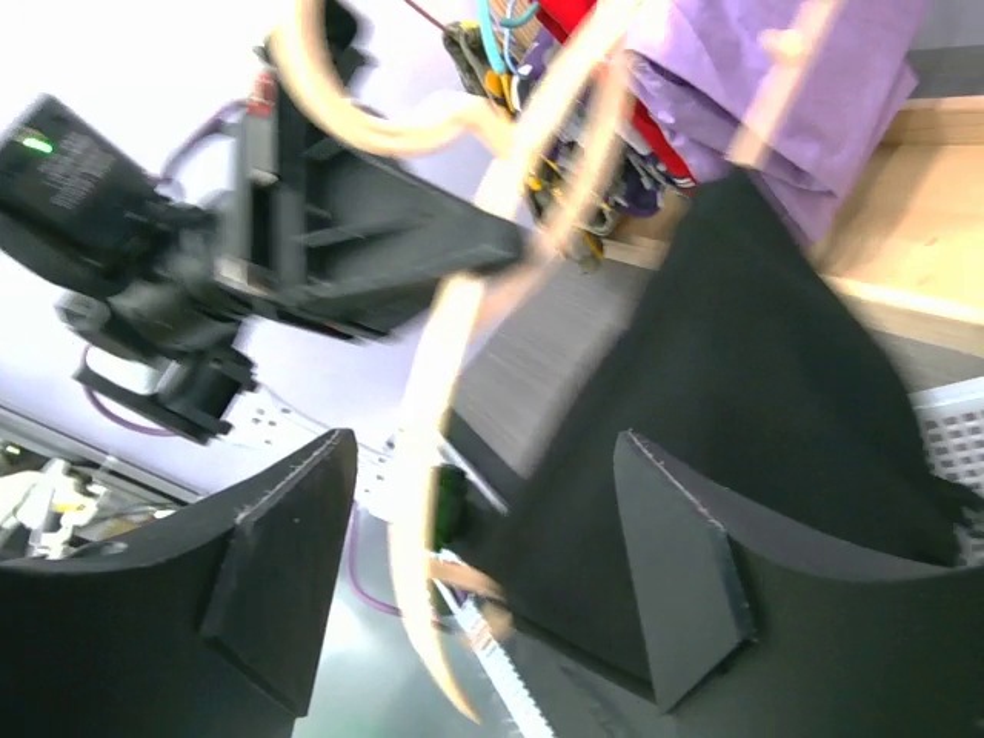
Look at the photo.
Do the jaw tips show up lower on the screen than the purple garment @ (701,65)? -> yes
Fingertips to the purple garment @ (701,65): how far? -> 0.387 m
